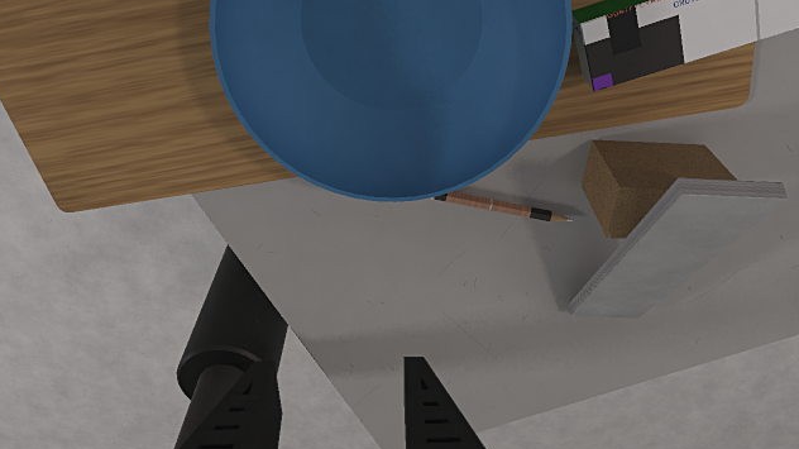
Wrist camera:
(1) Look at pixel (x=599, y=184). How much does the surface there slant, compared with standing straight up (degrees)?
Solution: 0
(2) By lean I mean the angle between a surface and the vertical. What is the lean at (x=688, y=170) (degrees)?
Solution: 0
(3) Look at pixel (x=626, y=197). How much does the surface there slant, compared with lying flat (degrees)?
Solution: 0
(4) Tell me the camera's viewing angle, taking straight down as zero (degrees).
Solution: 33
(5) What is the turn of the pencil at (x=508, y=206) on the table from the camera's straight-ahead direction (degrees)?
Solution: 78
